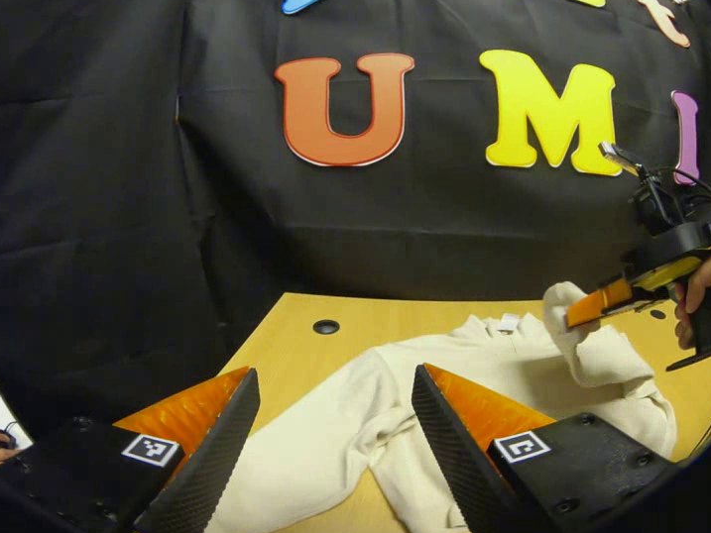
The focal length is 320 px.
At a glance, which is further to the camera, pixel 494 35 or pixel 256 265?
pixel 256 265

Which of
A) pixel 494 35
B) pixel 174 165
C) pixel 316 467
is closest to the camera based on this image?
pixel 316 467

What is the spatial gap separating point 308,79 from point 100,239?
0.581 meters

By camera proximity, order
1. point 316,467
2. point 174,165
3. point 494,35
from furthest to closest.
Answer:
1. point 174,165
2. point 494,35
3. point 316,467

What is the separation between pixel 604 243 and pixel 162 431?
2.601ft

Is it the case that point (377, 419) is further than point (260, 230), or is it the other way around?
point (260, 230)

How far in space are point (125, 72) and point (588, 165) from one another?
3.272 feet

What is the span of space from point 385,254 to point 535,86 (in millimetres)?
518

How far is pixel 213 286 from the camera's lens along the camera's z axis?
0.759 meters

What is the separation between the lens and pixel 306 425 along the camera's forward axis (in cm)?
32.5

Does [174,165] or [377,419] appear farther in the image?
[174,165]

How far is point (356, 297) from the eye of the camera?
716mm

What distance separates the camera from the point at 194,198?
2.161 ft

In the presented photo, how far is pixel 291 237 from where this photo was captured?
2.241 feet

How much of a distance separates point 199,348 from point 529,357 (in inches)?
30.01

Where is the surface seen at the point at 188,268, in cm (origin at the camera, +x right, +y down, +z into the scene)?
(-40.1, 1.3, 69.2)

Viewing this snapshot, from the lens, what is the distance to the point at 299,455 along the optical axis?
283mm

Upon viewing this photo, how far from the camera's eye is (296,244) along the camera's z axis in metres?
0.689

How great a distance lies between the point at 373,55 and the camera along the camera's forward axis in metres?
0.518

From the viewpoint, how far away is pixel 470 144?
542mm

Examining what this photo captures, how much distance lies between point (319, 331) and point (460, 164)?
45.2cm

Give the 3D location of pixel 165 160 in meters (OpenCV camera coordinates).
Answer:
(-0.425, -0.261, 0.580)

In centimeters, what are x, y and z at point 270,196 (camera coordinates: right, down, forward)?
(-18.4, -17.0, 65.0)
